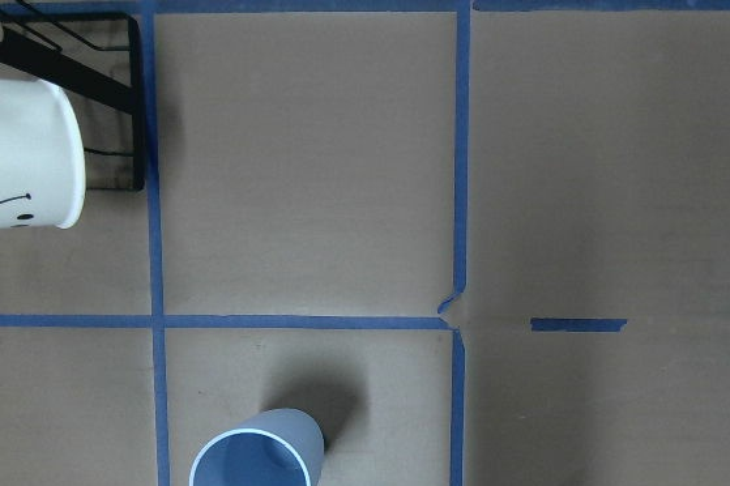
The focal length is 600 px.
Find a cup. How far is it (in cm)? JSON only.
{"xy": [253, 477], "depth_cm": 46.2}
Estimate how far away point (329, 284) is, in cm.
47.5
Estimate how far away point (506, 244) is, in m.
0.47
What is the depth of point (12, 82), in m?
0.36
